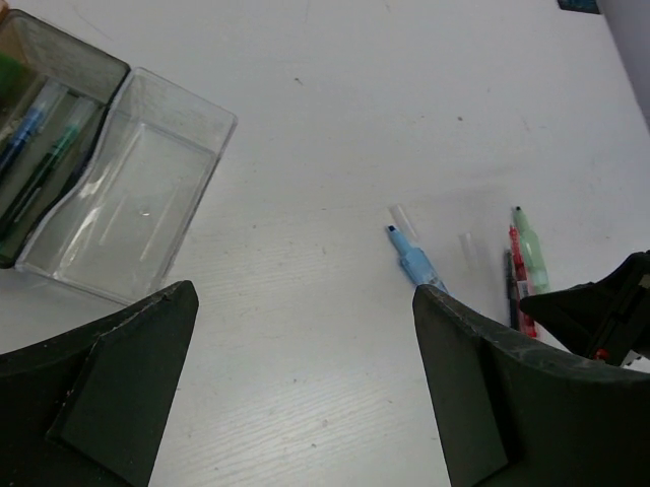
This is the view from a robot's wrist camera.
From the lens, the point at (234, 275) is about 0.340 m away.
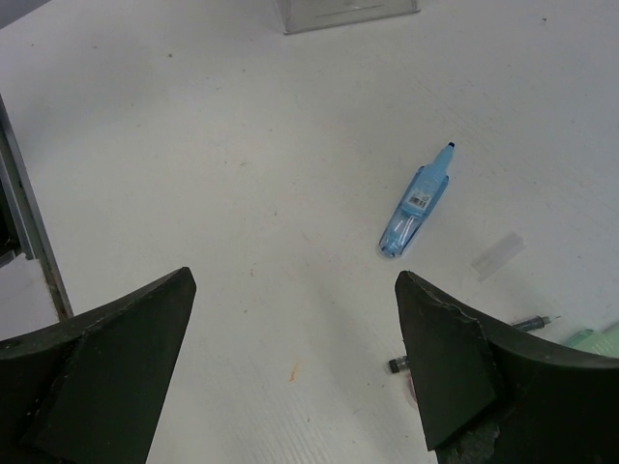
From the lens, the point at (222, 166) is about 0.372 m away.
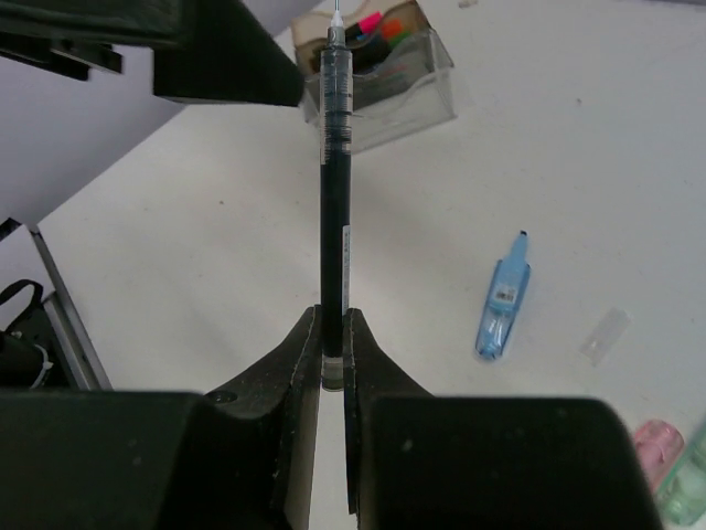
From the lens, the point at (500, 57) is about 0.510 m away.
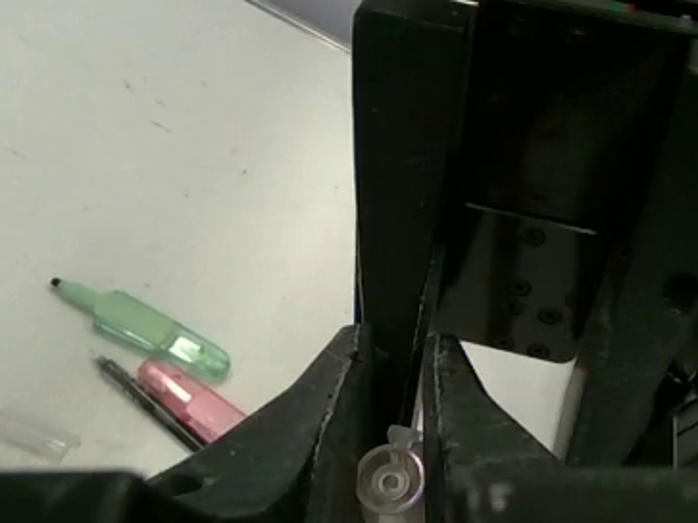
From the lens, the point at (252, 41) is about 0.667 m away.
